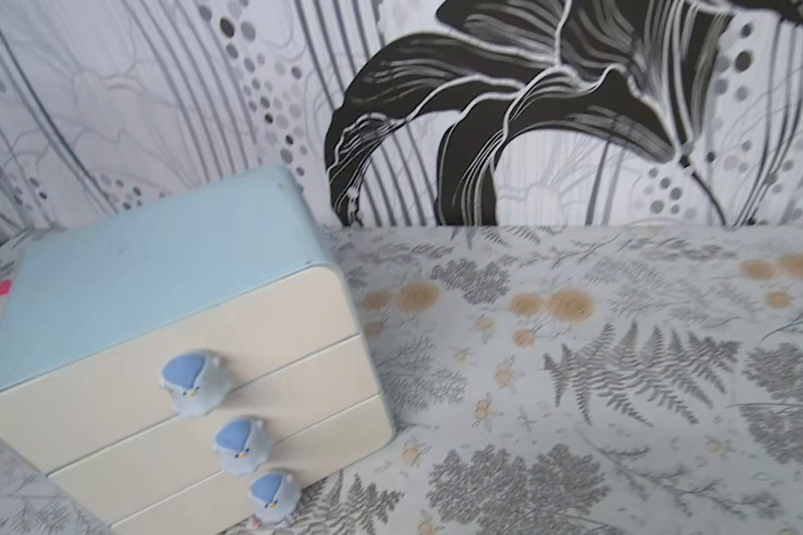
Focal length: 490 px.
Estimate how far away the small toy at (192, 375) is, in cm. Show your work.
Real span ≈ 3.0 cm
Edge pixels: (182, 354), (210, 410)
Span in the image = √((210 - 182)² + (410 - 354)²) = 63 px
Depth = focal length × real span / span in the image = 490 × 3.0 / 63 = 23.3 cm
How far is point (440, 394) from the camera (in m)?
0.395
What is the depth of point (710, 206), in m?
0.514
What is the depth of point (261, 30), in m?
0.473
